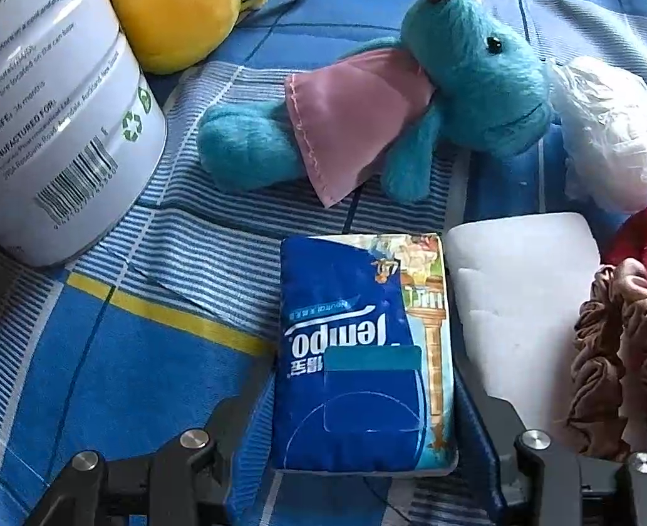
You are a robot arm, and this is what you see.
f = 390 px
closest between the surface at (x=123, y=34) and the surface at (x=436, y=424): the surface at (x=436, y=424)
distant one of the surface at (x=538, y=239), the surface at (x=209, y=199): the surface at (x=209, y=199)
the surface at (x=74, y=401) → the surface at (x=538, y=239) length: 191 mm
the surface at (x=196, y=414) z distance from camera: 123 mm
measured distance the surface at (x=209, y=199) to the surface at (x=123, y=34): 102 mm
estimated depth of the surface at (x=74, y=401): 130 mm
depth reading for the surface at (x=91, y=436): 122 mm
